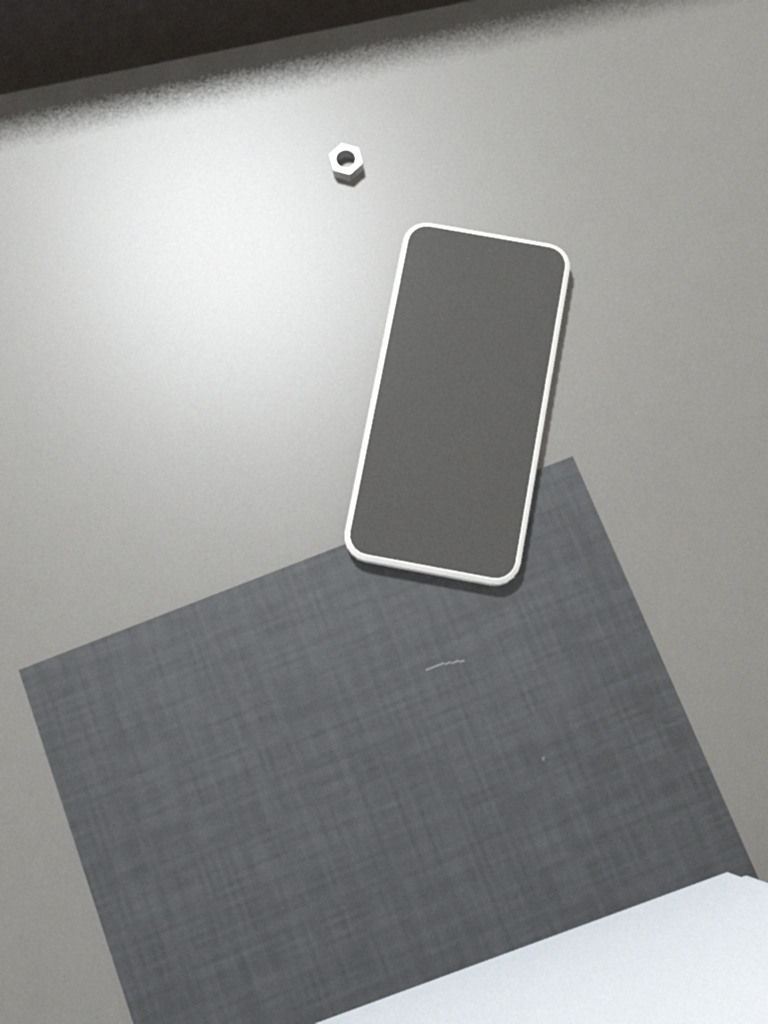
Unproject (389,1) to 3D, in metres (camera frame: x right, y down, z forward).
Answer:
(0.003, -0.266, 0.596)

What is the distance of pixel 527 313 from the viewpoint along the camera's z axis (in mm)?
476

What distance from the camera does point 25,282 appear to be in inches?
19.28

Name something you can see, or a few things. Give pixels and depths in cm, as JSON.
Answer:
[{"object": "phone", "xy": [458, 405], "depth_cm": 46.8}]

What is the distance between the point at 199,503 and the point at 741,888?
25.3 centimetres

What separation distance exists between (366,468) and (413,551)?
0.128 ft

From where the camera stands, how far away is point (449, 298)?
18.81 inches

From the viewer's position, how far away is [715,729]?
45.0 cm

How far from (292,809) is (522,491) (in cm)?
15.5

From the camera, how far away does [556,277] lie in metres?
0.479

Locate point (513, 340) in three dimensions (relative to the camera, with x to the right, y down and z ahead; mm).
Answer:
(54, -71, 474)

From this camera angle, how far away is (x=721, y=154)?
1.642 ft

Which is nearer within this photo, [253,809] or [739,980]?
[739,980]

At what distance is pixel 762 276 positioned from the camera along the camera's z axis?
489 mm

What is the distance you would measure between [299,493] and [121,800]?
0.140m

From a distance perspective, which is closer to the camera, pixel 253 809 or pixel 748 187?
pixel 253 809

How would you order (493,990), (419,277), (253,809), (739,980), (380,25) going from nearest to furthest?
(739,980), (493,990), (253,809), (419,277), (380,25)

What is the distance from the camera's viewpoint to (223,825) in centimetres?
44.3
